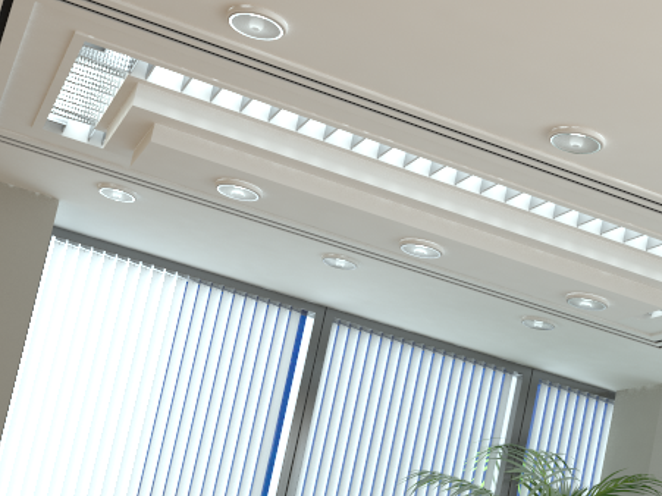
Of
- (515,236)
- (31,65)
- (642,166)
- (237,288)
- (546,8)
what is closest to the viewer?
(546,8)

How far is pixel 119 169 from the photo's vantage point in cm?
680

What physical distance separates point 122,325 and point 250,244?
1245mm

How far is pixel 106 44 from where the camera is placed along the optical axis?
5.28 meters

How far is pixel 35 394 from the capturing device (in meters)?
8.13

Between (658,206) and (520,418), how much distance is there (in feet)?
12.4

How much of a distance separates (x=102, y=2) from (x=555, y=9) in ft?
5.52

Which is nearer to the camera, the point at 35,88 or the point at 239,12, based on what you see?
the point at 239,12

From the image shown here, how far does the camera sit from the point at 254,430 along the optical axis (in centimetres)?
856

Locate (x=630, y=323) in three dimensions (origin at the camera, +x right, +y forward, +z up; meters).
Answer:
(1.75, 7.58, -0.44)

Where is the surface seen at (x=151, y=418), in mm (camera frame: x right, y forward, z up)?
(-1166, 8362, -1110)

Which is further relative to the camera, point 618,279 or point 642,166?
point 618,279

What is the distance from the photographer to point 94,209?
769 centimetres

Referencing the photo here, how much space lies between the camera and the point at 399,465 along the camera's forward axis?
29.3 ft

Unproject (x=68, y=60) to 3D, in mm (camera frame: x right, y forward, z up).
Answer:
(-1088, 5534, 762)

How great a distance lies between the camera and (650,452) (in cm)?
873

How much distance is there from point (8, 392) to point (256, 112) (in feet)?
8.57

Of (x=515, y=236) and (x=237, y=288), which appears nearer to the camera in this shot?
(x=515, y=236)

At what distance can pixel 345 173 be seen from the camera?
5.88 m

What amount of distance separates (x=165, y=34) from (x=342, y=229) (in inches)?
64.8

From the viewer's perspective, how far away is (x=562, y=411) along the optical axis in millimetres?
9414

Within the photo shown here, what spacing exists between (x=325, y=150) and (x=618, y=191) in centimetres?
129

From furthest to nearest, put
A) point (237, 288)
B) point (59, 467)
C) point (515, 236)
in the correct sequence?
point (237, 288), point (59, 467), point (515, 236)
